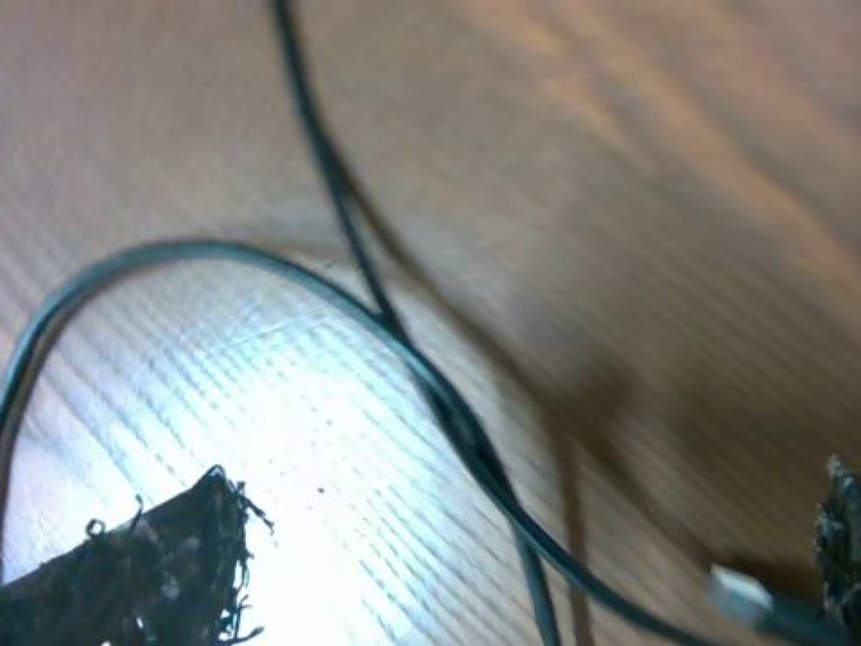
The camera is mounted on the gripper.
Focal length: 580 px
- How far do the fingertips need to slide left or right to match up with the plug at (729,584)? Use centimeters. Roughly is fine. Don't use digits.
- right: six centimetres
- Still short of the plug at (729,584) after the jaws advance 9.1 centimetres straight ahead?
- no
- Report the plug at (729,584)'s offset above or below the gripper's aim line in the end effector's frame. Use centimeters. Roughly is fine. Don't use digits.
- down: six centimetres
